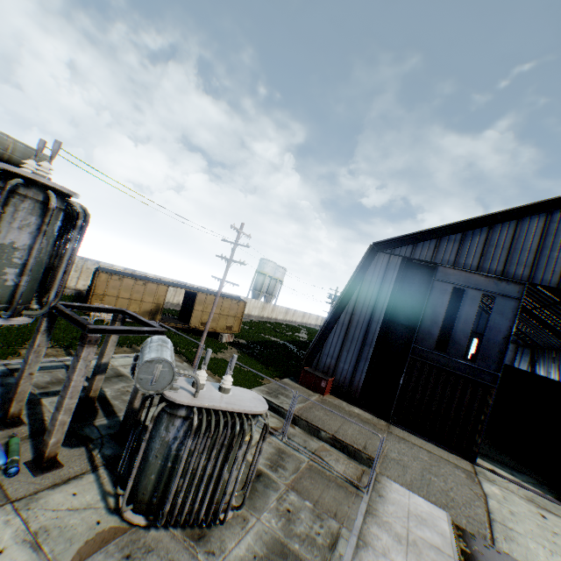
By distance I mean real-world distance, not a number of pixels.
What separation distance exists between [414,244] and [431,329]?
5.74 meters

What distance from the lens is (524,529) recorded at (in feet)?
36.0

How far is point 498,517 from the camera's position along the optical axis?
1125 cm

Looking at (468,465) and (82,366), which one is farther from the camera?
(468,465)

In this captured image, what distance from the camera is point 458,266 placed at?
17750 mm

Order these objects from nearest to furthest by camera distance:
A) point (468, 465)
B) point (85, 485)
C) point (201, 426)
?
point (201, 426) → point (85, 485) → point (468, 465)

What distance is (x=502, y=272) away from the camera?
54.8ft

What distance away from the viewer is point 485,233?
17453mm

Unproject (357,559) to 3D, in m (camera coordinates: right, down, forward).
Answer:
(2.01, 7.33, 7.36)

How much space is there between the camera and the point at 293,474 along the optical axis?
1003cm

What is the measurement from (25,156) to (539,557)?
67.3 ft

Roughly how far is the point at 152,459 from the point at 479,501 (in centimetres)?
1358

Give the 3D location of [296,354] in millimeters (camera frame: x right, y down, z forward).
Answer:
(1877, 8574, 32469)

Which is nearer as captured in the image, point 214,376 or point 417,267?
point 214,376

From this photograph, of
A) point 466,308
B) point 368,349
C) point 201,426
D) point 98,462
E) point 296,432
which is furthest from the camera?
point 368,349

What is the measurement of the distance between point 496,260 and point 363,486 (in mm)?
14828

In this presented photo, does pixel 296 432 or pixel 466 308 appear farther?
pixel 466 308

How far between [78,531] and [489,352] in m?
19.2

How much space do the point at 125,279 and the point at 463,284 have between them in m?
23.6

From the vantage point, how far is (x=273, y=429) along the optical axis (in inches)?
504

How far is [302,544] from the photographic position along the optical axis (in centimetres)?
727

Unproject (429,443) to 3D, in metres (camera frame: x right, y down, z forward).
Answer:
(8.72, 9.48, 16.36)

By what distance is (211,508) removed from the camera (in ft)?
21.1
